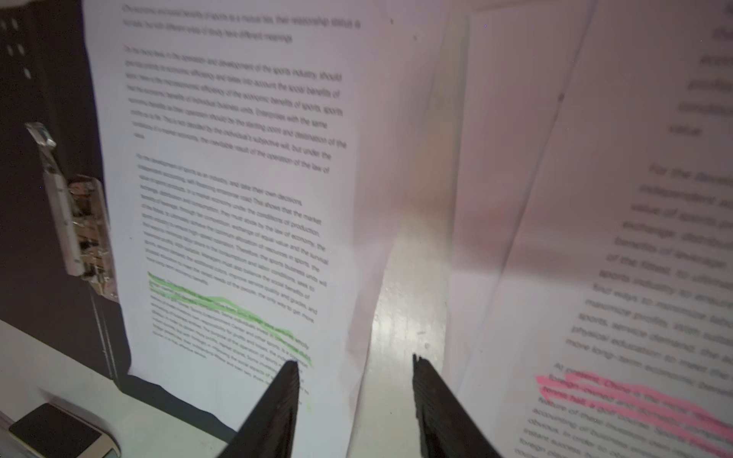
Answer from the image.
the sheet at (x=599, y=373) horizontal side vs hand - Right.
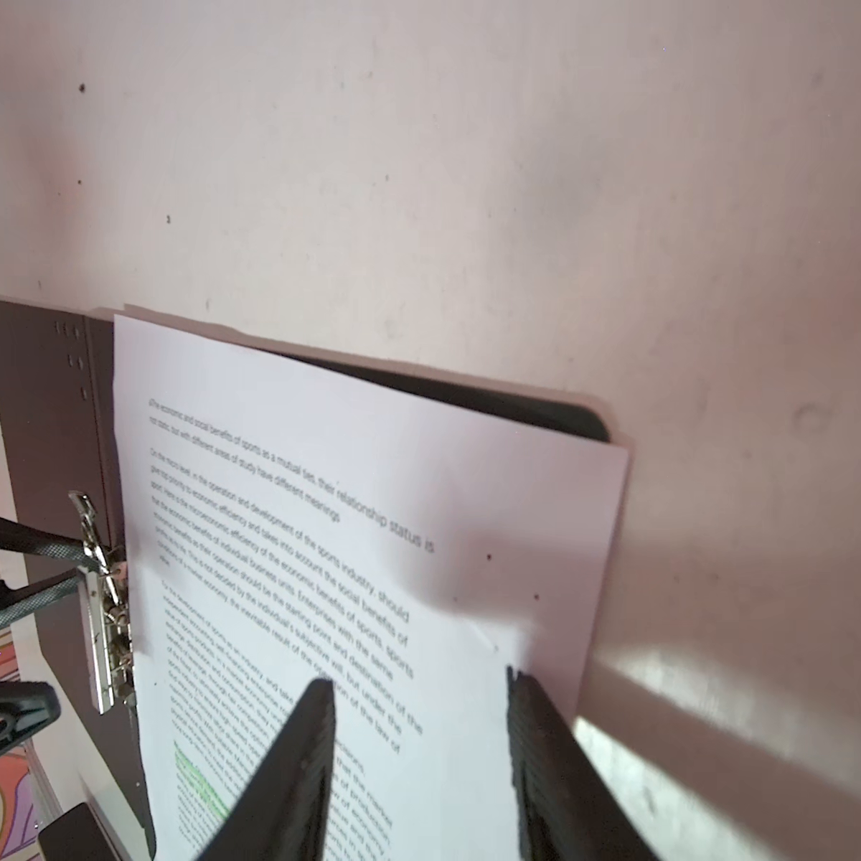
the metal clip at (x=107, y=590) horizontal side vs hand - Left.
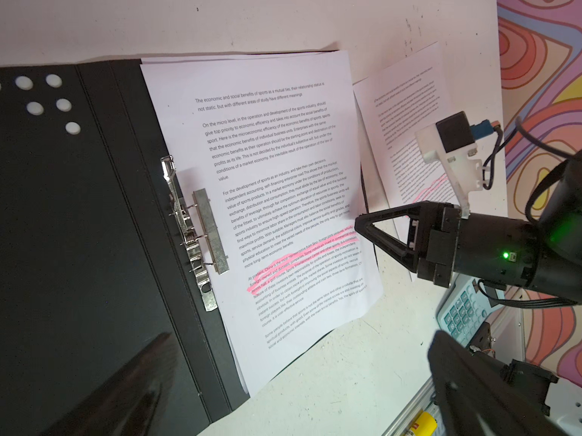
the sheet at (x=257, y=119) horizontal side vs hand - Left.
